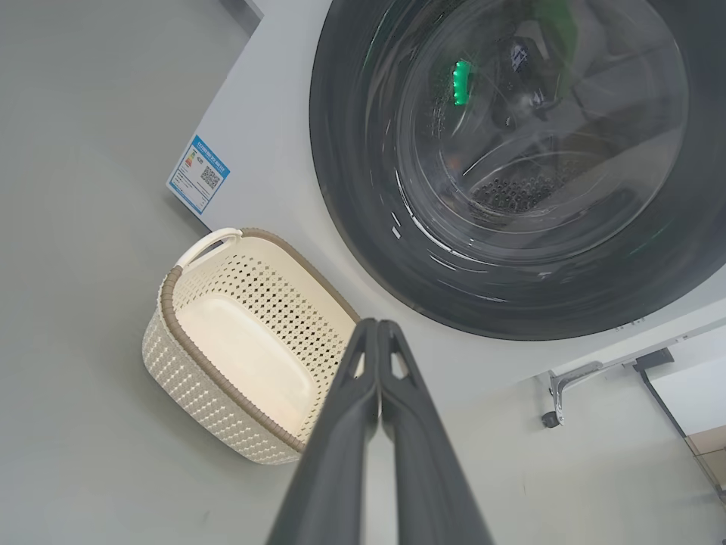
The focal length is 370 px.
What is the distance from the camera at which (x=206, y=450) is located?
0.450 metres

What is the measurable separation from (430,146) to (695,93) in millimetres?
222

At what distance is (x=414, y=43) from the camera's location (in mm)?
332

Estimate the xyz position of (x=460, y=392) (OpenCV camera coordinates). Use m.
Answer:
(0.145, 0.177, 0.549)

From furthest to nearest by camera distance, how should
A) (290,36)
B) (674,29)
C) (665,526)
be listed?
1. (665,526)
2. (290,36)
3. (674,29)

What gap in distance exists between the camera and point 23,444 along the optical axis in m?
0.332

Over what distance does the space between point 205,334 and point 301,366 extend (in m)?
0.137

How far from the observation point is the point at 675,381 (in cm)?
223.8

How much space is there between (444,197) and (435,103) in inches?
3.90

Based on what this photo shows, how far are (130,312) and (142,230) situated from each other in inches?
4.49

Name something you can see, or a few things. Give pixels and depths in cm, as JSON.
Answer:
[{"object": "door", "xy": [356, 190], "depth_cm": 41.5}, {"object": "basket", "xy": [205, 378], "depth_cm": 35.2}]

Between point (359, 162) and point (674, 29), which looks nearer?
point (674, 29)

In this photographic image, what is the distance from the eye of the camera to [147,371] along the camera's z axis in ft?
1.444

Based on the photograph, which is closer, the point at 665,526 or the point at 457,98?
the point at 457,98

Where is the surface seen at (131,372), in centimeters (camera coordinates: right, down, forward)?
(-26.3, 11.3, 42.7)

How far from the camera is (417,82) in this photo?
348 millimetres

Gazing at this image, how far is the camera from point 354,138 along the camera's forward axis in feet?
1.261

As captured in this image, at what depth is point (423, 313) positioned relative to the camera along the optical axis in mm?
477
